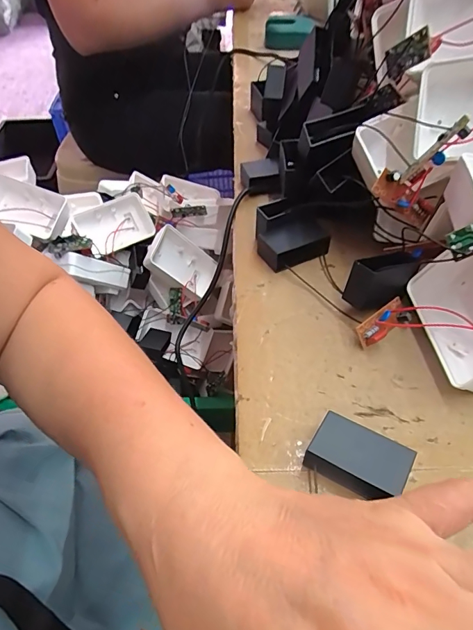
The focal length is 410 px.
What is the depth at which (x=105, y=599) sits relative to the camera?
327 mm

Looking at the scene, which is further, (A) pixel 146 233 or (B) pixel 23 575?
(A) pixel 146 233

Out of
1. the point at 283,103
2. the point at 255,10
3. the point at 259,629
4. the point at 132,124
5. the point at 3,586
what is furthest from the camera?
the point at 132,124

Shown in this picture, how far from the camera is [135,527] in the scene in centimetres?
13.2

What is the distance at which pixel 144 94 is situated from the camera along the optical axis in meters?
0.938

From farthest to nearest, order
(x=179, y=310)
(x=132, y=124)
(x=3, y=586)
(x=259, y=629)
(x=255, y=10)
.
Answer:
1. (x=132, y=124)
2. (x=255, y=10)
3. (x=179, y=310)
4. (x=3, y=586)
5. (x=259, y=629)

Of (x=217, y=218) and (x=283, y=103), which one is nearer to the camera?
(x=283, y=103)

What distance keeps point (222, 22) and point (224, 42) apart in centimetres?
5.6

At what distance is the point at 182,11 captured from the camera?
86.1 centimetres

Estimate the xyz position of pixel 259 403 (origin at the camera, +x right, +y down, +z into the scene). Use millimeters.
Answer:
(14, 54, 243)

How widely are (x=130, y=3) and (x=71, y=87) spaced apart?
0.241 metres

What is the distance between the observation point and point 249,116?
1.677 feet

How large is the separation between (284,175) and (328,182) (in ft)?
0.169

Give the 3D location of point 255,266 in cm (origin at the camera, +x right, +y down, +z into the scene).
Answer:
(1.5, -3.6, 33.4)

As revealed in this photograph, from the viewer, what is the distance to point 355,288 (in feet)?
0.980

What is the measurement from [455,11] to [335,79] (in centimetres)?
12.5

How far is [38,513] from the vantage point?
0.988ft

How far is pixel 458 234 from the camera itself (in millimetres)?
228

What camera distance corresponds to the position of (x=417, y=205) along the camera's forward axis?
284 millimetres

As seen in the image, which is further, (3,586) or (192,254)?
(192,254)

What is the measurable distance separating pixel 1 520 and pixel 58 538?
0.046 m

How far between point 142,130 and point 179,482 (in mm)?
938

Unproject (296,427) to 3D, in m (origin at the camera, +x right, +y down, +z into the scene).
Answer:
(0.035, 0.066, 0.231)
